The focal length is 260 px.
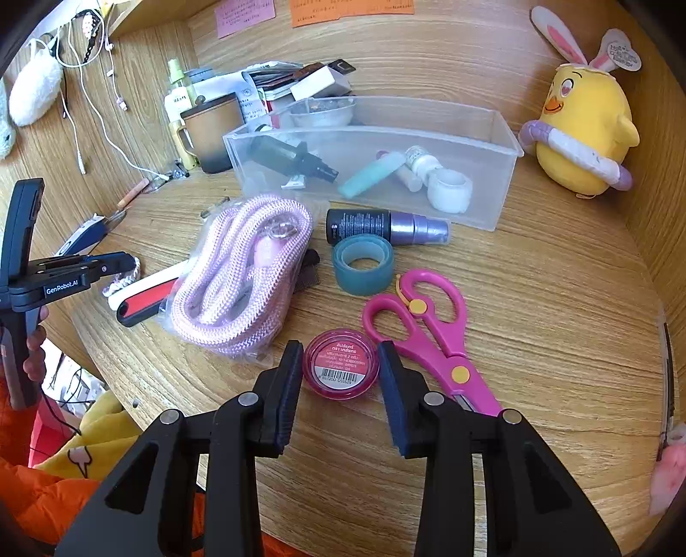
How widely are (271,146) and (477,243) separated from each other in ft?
0.63

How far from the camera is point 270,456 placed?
0.06 m

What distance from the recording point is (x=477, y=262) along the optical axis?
0.556 ft

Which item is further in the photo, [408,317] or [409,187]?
[409,187]

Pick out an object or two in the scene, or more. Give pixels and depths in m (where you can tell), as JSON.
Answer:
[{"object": "pink tin", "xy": [340, 363], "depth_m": 0.117}, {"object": "scissors", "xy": [433, 326], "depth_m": 0.134}, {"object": "clear bin", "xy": [485, 142]}]

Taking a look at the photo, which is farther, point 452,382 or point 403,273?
point 403,273

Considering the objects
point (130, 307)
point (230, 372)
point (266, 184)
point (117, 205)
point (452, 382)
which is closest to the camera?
point (452, 382)

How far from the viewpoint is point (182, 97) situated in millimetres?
294

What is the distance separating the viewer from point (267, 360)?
14.1cm

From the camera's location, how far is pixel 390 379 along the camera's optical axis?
8.8 cm

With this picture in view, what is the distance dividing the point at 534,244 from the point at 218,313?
23.9 centimetres

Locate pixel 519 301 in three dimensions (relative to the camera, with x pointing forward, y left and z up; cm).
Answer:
(14.2, -11.7, -1.1)

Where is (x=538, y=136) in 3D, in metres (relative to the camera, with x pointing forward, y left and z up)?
(0.192, -0.219, 0.162)

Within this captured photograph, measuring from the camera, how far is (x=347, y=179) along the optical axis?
212 mm

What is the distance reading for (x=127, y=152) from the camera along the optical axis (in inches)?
13.44

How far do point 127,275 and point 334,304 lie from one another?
0.21m

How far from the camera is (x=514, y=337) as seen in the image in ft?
0.42

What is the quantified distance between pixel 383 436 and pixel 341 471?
0.03 m
